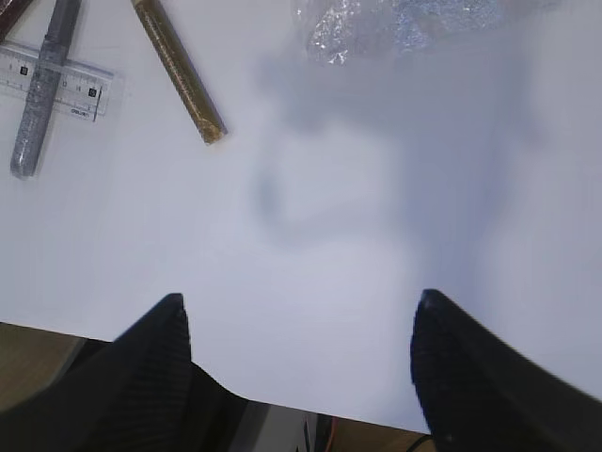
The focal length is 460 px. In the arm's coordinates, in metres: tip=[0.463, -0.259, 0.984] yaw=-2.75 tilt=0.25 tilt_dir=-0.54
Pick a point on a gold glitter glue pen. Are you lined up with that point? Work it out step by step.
Gold glitter glue pen: at (198, 96)
Going straight down, the gripper lands at: (336, 182)
Error right in the picture ≈ -0.092 m
Error up in the picture ≈ 0.055 m
Picture right, in the arm's axes = (cos(yaw), sin(yaw)) = (cos(-2.75), sin(-2.75)) = (-0.924, -0.382)
Picture up, in the arm's axes = (-sin(yaw), cos(yaw)) = (0.382, -0.924)
Move = error right * picture right + error up * picture up = -0.092 * (-0.924, -0.382) + 0.055 * (0.382, -0.924) = (0.106, -0.016) m
New position = tip + move = (0.463, -0.259) + (0.106, -0.016) = (0.569, -0.275) m
Distance to move = sqrt(0.106^2 + (-0.016)^2) = 0.107 m
Lined up (within 0.02 m)? 0.107 >= 0.02, so no
